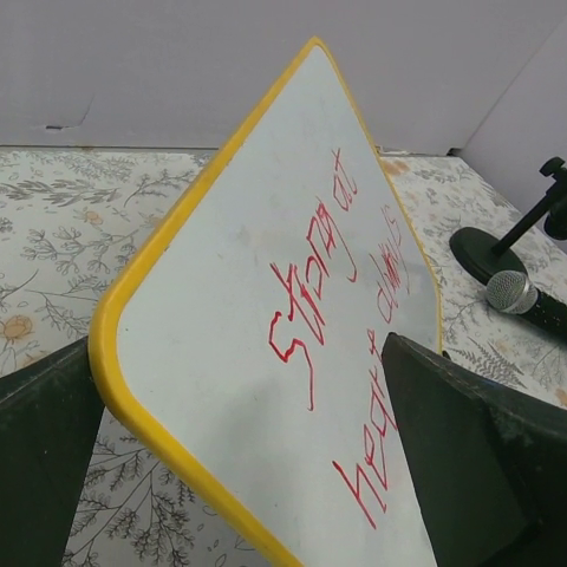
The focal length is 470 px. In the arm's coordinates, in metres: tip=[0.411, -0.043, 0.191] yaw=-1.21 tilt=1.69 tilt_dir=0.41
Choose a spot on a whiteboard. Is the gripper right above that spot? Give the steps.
Whiteboard: pixel (240, 333)
Spot straight below the gripper: (228, 379)
Gap right in the picture ≈ 0.002 m
Gap up in the picture ≈ 0.020 m
Picture right, in the arm's axes = (cos(yaw), sin(yaw)) = (cos(-1.21), sin(-1.21)) = (0.353, -0.936)
Picture up, in the arm's axes = (-sin(yaw), cos(yaw)) = (0.936, 0.353)
Move = gap right · picture right + gap up · picture up = 0.002 · (0.353, -0.936) + 0.020 · (0.936, 0.353) = (0.019, 0.005) m
Target = tip + move = (0.411, -0.043) + (0.019, 0.005) = (0.430, -0.038) m
Distance to move = √(0.019² + 0.005²) = 0.01965 m
Lined up (within 0.02 m)? 0.01965 < 0.02, so yes
